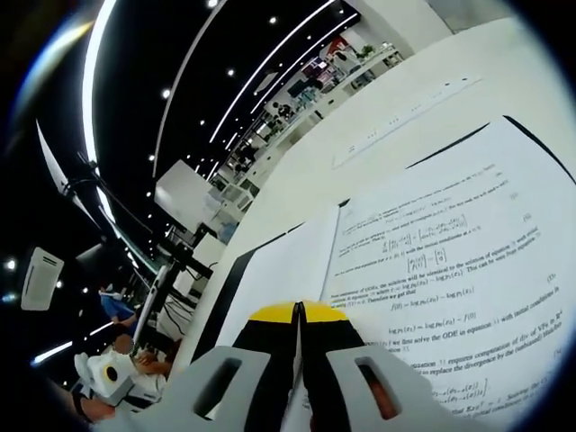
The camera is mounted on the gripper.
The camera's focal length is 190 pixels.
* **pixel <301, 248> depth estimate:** 20.4 centimetres
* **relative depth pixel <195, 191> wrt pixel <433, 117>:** 396.1 centimetres
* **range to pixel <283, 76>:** 463.9 centimetres
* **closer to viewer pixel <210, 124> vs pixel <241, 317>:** pixel <241, 317>
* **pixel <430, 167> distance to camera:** 11.7 centimetres
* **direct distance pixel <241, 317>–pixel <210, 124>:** 545.7 centimetres
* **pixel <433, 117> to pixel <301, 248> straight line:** 22.6 centimetres
